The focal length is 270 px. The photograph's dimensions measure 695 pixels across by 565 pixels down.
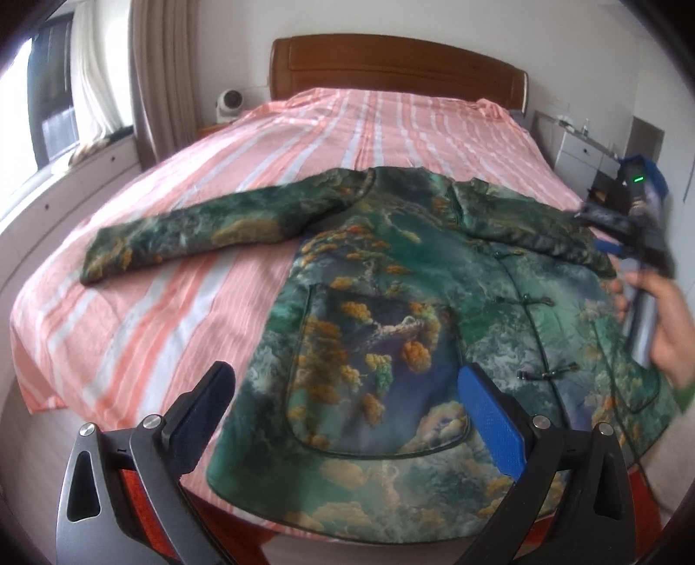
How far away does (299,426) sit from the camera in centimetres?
16.3

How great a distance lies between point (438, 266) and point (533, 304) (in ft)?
0.407

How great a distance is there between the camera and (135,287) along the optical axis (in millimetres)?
270

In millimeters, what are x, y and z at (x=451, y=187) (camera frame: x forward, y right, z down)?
(446, 196, -193)

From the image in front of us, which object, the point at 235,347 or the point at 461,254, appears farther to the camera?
the point at 461,254

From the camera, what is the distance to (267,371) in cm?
18.5

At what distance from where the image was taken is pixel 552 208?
40.1cm

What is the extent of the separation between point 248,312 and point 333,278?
9.3cm

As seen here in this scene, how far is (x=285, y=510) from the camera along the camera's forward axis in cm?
12.4

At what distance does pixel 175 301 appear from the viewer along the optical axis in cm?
26.2

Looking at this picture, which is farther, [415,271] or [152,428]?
[415,271]

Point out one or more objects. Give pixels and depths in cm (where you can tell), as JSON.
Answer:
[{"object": "white cabinet", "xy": [582, 152]}, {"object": "curtain", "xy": [165, 78]}, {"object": "pink striped bed", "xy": [174, 330], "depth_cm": 23.4}, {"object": "wooden headboard", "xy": [395, 65], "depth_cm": 123.2}, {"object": "large green jacket", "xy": [391, 313], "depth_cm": 23.4}, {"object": "small white fan", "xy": [228, 104], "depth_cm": 144.2}]

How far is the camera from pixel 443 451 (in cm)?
15.1

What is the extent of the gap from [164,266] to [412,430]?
350 mm

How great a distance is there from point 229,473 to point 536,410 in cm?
23.6

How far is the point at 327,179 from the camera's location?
0.437 m

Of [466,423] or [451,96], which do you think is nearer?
[466,423]

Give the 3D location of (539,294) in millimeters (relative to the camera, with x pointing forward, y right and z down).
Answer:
(259, 231, 6)
